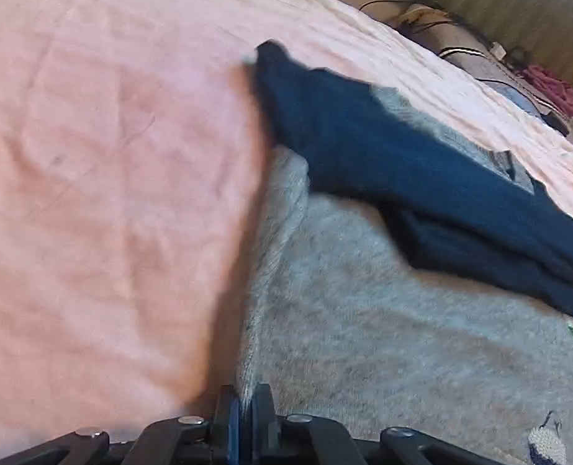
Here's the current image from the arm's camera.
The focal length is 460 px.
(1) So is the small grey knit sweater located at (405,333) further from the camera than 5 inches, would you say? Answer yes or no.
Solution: Yes.
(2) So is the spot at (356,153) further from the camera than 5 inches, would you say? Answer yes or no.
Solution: Yes.
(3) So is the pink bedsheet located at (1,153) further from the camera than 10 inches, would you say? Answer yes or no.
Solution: No.
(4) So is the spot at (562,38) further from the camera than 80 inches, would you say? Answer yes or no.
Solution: No.
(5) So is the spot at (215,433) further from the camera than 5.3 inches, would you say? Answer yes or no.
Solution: No.
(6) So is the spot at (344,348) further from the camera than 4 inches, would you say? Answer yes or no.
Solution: Yes.
